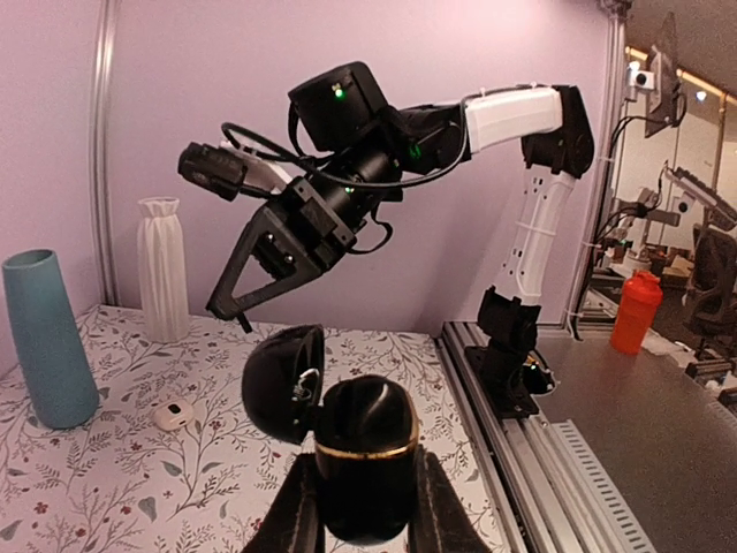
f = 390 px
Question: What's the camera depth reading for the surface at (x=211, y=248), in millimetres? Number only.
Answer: 737

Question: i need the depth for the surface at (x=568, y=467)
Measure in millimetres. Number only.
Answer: 404

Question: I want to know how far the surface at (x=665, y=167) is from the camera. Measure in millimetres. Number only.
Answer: 680

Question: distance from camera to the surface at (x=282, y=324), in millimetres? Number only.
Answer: 732

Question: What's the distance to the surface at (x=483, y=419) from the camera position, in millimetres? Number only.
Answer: 503

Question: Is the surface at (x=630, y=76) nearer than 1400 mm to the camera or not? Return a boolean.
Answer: True

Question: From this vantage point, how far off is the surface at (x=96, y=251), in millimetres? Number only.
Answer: 702

